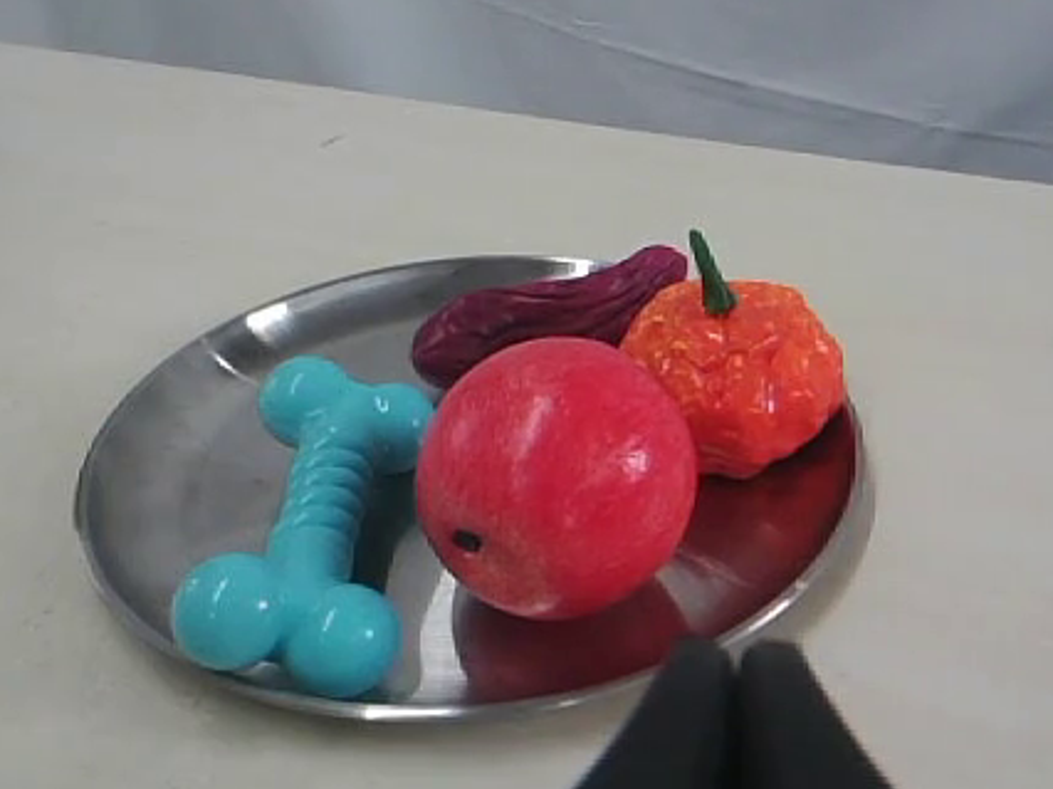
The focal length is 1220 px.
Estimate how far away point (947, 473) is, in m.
0.439
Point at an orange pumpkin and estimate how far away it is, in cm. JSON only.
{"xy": [735, 367], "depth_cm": 40.6}
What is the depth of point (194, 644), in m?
0.329
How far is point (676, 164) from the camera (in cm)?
66.1
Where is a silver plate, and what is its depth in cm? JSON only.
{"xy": [156, 461], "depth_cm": 42.0}
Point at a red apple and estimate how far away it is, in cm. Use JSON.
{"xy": [552, 478], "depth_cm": 32.6}
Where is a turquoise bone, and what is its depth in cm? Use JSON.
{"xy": [312, 535], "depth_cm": 35.9}
